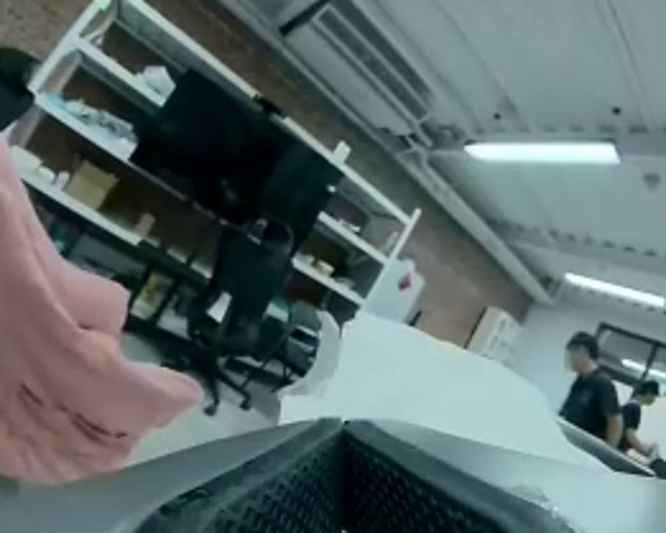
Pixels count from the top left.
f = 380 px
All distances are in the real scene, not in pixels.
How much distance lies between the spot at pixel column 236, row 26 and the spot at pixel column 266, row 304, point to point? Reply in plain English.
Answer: My estimate is 2.46 m.
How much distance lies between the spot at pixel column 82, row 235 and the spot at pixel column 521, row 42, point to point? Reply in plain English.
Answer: My estimate is 3.45 m.
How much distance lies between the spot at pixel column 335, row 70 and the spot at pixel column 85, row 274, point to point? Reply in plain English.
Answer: My estimate is 2.77 m.
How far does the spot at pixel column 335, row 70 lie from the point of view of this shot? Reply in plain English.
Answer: I'd estimate 3.11 m.
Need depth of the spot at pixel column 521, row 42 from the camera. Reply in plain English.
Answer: I'd estimate 2.12 m.
